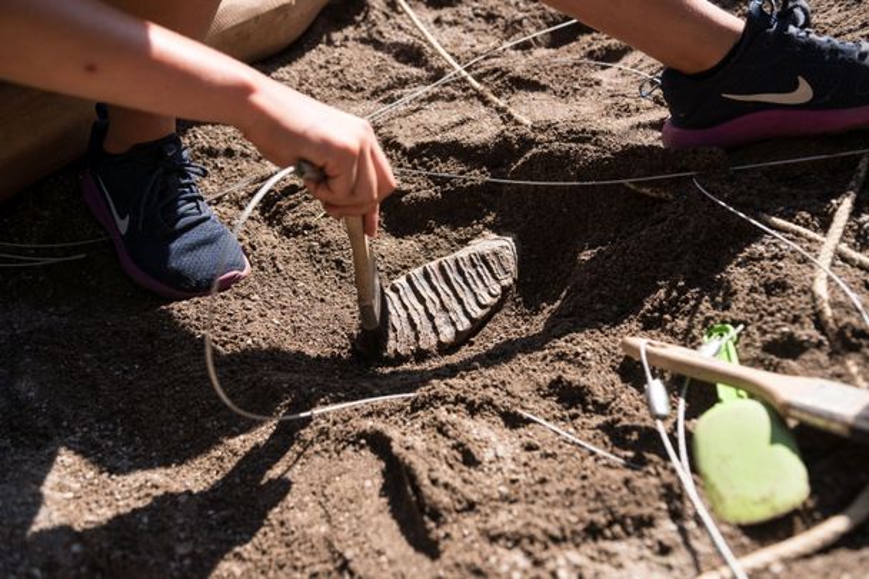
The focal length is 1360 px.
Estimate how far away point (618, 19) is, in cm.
160.0
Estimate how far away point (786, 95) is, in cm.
162.1
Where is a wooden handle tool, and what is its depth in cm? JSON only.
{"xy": [359, 259], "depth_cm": 154.1}
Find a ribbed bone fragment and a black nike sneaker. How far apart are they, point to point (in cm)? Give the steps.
Ribbed bone fragment: pixel (449, 298), depth ≈ 166.2 cm
Black nike sneaker: pixel (160, 218), depth ≈ 168.2 cm
Offset in the image plane ≈ 37.0 cm
Depth offset = 168.2 − 166.2 = 2.0 cm
Total distance = √(offset in the image plane² + depth offset²) = √(37.0² + 2.0²) = 37.1 cm
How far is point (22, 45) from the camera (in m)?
1.284
